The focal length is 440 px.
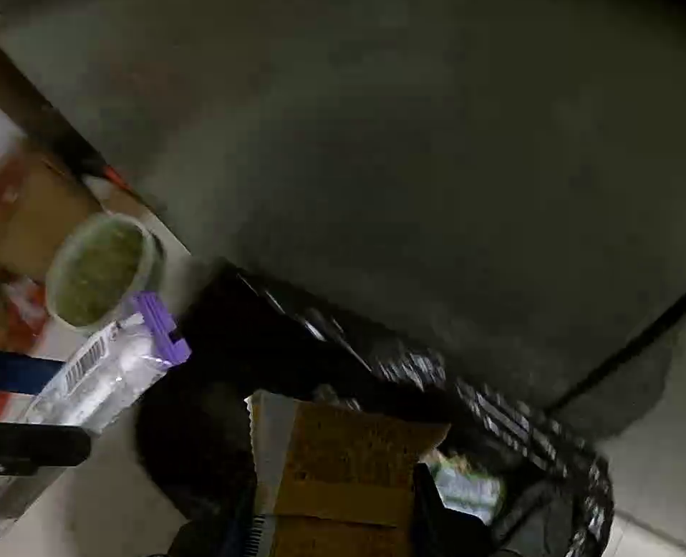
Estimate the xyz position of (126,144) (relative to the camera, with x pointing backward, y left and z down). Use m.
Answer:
(-0.264, 0.143, -0.097)

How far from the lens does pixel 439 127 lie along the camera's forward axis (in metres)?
0.13

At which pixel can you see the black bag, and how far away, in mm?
[543,444], 283 mm

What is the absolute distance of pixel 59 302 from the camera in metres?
0.85

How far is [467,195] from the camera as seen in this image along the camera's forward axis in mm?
152

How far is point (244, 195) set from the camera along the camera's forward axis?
25.1 cm

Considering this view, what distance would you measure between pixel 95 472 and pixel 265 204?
73.9cm

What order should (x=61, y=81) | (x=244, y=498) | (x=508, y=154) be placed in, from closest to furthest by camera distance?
1. (x=244, y=498)
2. (x=508, y=154)
3. (x=61, y=81)

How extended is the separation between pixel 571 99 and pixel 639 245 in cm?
5.7

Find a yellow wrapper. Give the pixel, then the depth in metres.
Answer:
[350, 487], 0.105 metres

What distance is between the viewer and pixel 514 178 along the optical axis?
0.429ft

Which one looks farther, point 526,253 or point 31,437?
point 526,253

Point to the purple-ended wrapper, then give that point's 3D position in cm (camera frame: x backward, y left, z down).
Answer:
(107,380), at (-15.5, 9.5, 3.7)

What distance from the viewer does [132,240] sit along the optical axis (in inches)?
36.03

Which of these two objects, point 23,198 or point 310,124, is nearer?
point 310,124

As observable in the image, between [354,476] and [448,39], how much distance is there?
11.7 centimetres

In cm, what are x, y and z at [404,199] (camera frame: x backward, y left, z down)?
(-17.6, -2.5, -3.3)

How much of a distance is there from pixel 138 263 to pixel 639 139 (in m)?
0.98

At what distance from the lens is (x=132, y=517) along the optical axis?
25.58 inches

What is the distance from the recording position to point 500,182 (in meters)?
0.14
